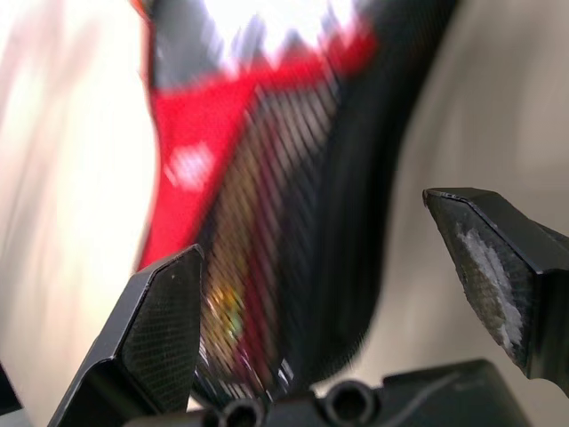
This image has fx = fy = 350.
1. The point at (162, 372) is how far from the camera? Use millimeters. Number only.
71
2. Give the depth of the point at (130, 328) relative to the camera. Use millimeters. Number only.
67
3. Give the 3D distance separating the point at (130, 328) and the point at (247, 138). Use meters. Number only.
0.069
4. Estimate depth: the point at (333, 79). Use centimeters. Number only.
10.4
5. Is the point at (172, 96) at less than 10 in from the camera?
yes
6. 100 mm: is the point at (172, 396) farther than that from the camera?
no
